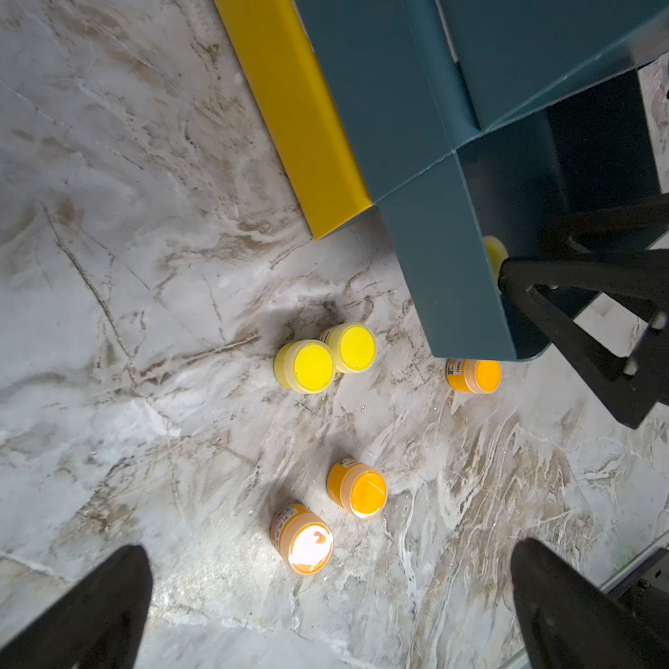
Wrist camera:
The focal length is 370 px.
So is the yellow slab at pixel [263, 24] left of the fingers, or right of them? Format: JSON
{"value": "left"}

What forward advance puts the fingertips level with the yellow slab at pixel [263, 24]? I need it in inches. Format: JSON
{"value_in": 8.3}

